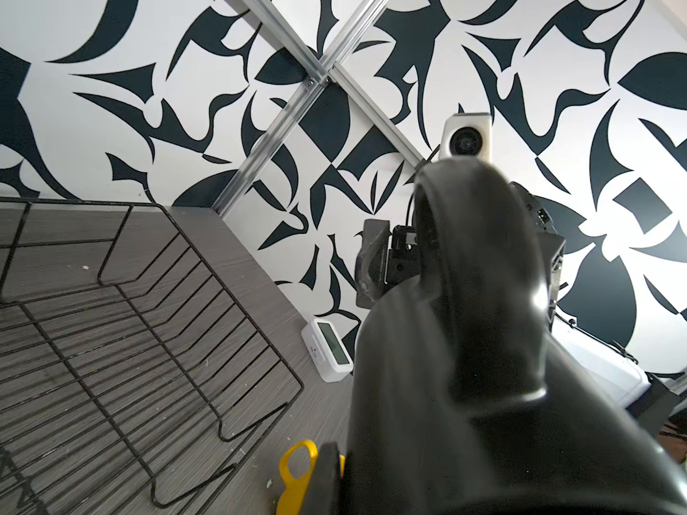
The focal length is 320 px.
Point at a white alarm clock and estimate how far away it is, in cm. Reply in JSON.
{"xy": [328, 352], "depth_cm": 72.2}
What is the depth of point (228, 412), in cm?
48.4
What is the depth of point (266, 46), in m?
0.621
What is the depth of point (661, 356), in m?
0.698
